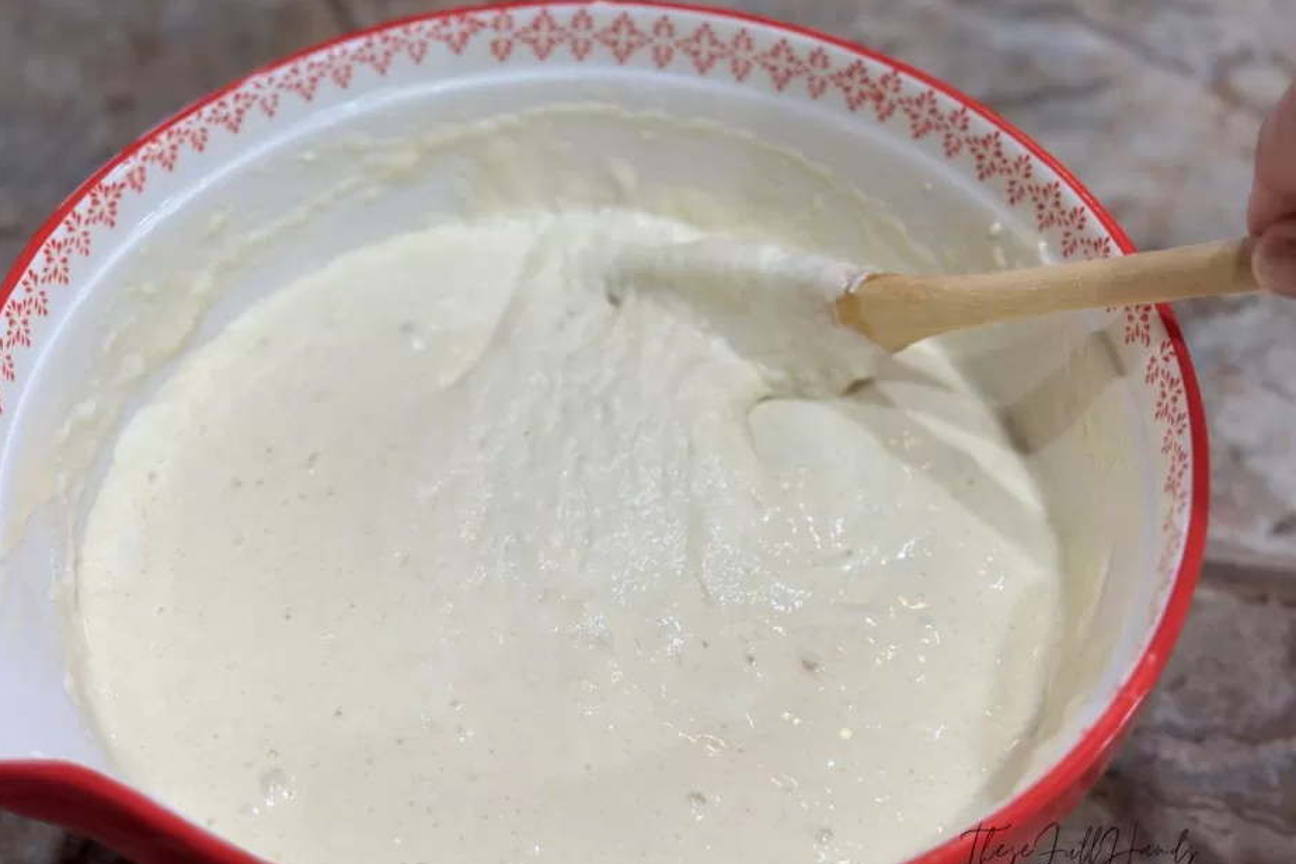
If I'm looking through this camera, how far away is the wooden spoon?
[A] 8.7in [B] 15.5in
Answer: B
